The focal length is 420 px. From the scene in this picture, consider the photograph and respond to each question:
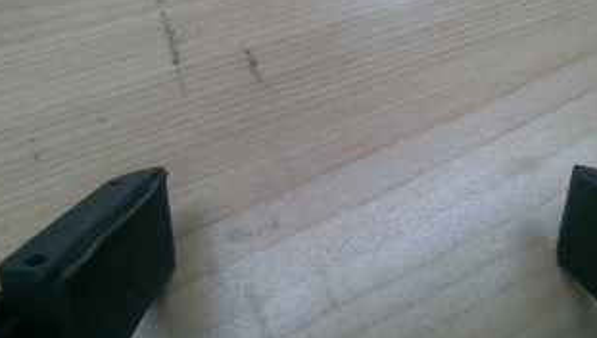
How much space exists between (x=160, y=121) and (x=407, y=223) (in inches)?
2.80

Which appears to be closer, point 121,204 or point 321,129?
point 121,204

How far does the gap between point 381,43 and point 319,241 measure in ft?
0.21

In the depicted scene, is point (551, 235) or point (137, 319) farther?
point (551, 235)

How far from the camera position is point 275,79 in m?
0.12

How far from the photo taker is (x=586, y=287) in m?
0.08

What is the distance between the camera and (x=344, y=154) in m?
0.11

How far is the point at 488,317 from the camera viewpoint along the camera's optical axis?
90 millimetres

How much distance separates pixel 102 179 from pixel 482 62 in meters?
0.11

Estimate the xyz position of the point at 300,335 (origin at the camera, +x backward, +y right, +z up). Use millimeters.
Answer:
(-91, 1, -36)

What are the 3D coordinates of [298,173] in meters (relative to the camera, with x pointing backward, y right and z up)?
(-0.107, 0.000, -0.001)

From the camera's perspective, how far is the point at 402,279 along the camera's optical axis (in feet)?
0.31

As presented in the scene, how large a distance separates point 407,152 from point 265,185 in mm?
38

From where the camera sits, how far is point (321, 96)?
0.12 metres

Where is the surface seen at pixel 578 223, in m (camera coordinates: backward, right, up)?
(-0.079, 0.055, -0.011)

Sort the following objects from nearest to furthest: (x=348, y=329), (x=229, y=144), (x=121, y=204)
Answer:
(x=121, y=204)
(x=348, y=329)
(x=229, y=144)

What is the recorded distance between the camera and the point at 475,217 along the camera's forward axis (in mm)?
100

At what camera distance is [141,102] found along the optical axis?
11.9 centimetres

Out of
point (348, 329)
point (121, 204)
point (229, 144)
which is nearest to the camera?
point (121, 204)

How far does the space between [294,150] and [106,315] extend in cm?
6.0

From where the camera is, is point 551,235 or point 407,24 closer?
point 551,235

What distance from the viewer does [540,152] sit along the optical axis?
107 millimetres

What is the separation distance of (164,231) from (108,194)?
0.01m
